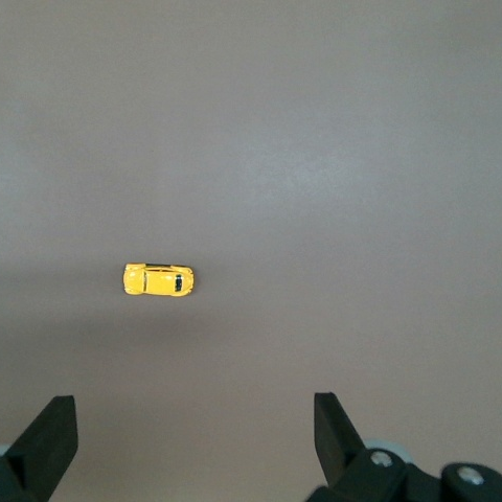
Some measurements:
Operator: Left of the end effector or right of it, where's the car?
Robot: left
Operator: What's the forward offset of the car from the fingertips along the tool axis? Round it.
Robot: 43 cm
